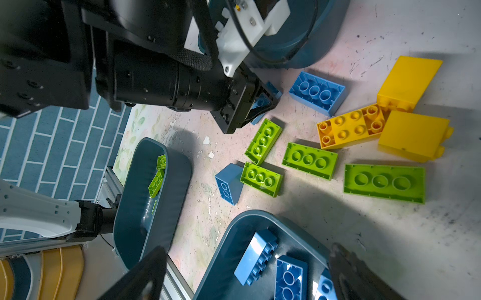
> Looking at this image, which object is closer to the gripper's fingertips: the yellow brick seen at (413,72) or the lime green lego seen at (394,182)?
the lime green lego
> The yellow brick seen at (413,72) stays put; if you carried the green brick seen at (258,177) there, would you move it right or left across the image?
right
> Looking at the green brick seen at (258,177), would the lime green lego seen at (394,182) have to come closer to the camera or go farther from it to end up there?
farther
> In the image, to move the green brick seen at (258,177) to the yellow brick seen at (413,72), is the direction down or up?
up
